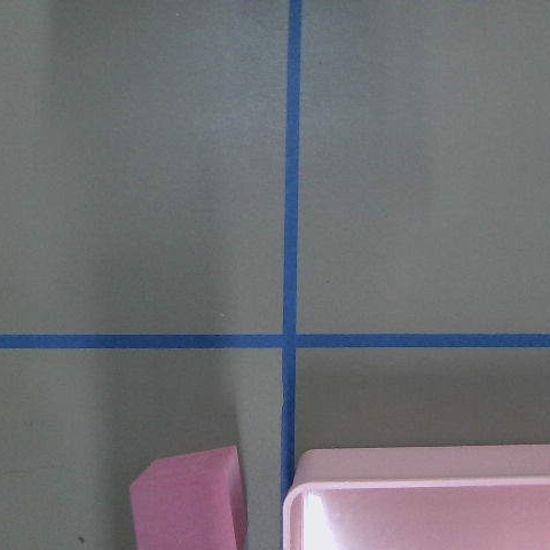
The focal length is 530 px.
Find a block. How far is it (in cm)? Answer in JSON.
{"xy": [187, 499], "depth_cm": 32.4}
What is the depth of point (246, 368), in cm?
38.8
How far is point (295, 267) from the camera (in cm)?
39.3
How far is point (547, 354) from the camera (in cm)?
39.0
